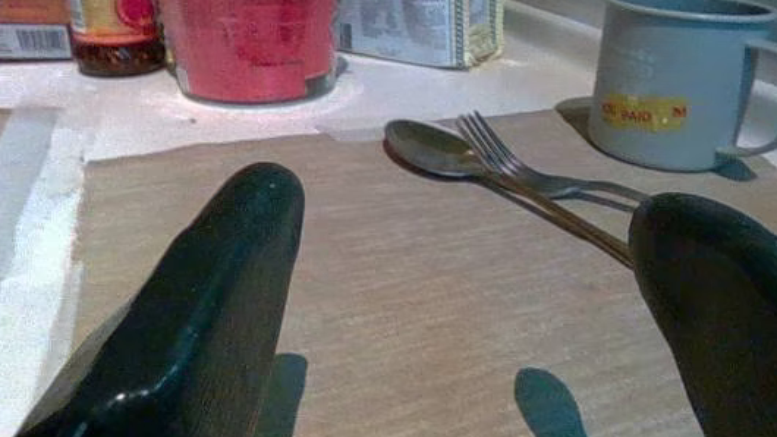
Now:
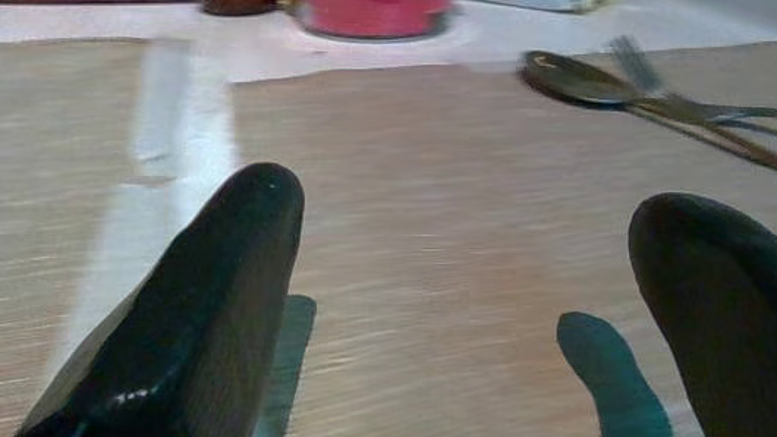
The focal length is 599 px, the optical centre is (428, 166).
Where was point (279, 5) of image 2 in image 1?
[165, 63]
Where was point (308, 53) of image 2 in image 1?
[180, 122]
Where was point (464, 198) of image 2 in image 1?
[295, 289]
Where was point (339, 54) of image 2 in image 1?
[212, 122]
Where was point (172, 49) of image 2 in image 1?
[35, 120]
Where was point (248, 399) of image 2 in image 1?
on the gripper
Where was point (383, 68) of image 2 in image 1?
[251, 139]
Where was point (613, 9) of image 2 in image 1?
[496, 64]
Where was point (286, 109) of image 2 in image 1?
[140, 191]
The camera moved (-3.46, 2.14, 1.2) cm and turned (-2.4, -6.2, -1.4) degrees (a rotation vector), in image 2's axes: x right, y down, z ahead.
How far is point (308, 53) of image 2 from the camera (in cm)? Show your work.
Match in image 1: (180, 122)
Lens distortion: small
Without the rotation = (180, 122) rotated by (2.4, 6.2, 1.4) degrees = (254, 94)
Disparity in x = 254 - 308 = -54 px
Pixels from centre = 254 - 428 = -174 px
Depth = (focal length · move right - pixels from centre · move ahead) / disparity = (599 · (-3.46) - (-174) · 1.2) / (-54) = (-2072.54 - (-208.8)) / (-54) = -1863.74 / (-54) = 34.5 cm
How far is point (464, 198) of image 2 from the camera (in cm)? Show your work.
Match in image 1: (295, 289)
Lens distortion: small
Without the rotation = (295, 289) rotated by (2.4, 6.2, 1.4) degrees = (360, 259)
Disparity in x = 360 - 464 = -104 px
Pixels from centre = 360 - 428 = -68 px
Depth = (focal length · move right - pixels from centre · move ahead) / disparity = (599 · (-3.46) - (-68) · 1.2) / (-104) = (-2072.54 - (-81.6)) / (-104) = -1990.94 / (-104) = 19.1 cm
